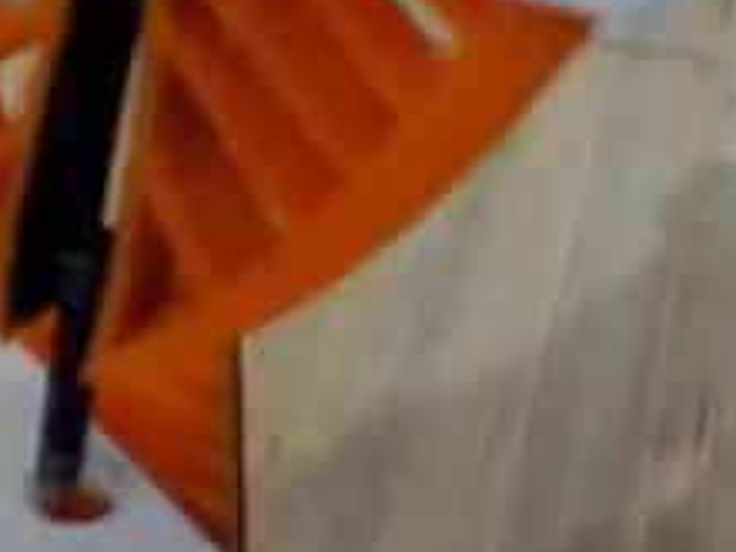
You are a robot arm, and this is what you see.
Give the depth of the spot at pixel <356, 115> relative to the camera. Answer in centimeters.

12

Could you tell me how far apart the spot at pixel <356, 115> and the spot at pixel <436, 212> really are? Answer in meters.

0.37

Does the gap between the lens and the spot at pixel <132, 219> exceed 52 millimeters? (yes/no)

Yes

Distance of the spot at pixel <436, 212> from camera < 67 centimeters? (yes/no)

Yes

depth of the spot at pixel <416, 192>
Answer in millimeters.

121

